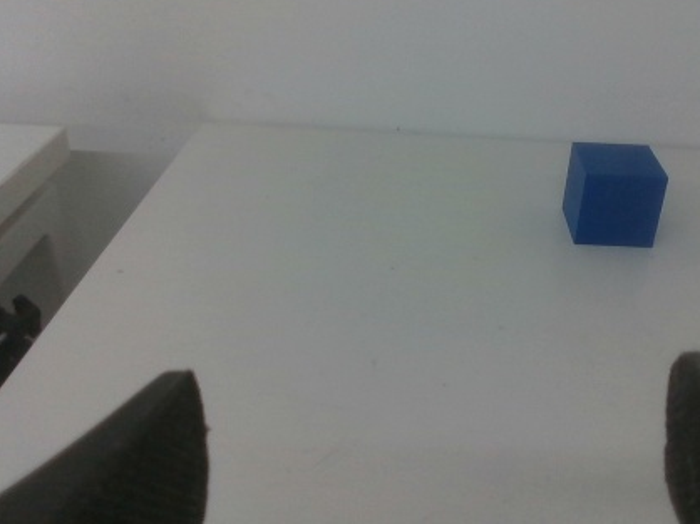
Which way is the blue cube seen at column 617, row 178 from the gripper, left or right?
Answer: Right
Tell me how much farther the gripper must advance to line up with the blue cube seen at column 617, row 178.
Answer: 337 millimetres
